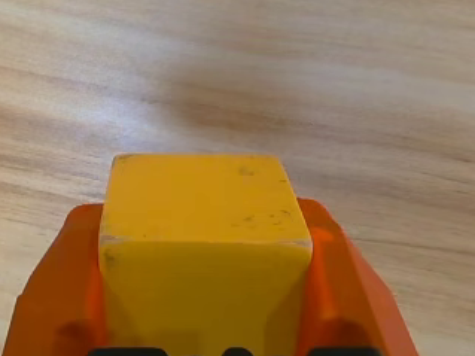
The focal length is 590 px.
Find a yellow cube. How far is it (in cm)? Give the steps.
Pixel: (206, 249)
Endpoints: (100, 260), (308, 260)
Apparent size = 308 - 100 = 208 px
True size ~ 4.1 cm
Distance = focal length * true size / apparent size = 590 * 4.1 / 208 = 11.6 cm
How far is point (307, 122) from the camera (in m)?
0.215
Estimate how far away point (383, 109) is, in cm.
21.1
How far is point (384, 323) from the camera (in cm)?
10.0
